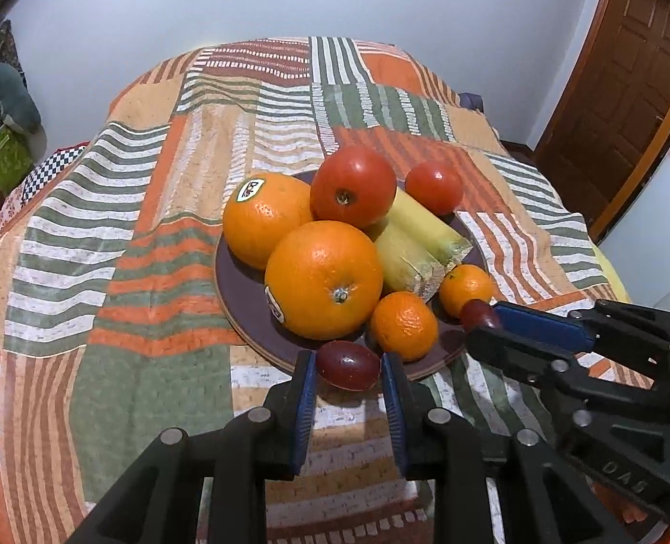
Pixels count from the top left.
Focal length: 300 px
What distance separates the dark red grape at (348, 365) from the camera? A rough figure will do. roughly 0.11 meters
Find the distance between the spot at (348, 327) and the camera. A rough figure will do. roughly 0.15 meters
Range to the white oval sticker at (251, 189)? A rough figure will do. roughly 0.17 meters
camera to the striped patchwork cloth at (125, 263) longer than camera to the brown plate at (235, 307)? (yes/no) yes
How far off is the spot at (520, 141) from whoever took this picture? A rough figure will do. roughly 1.73 meters
Report the point-to-point distance between the brown plate at (235, 307) and the striped patchwork cloth at (125, 263). A rough figure will do. roughly 0.11 meters
Depth reading at the spot at (313, 459)? A rough figure will do. roughly 0.12 meters
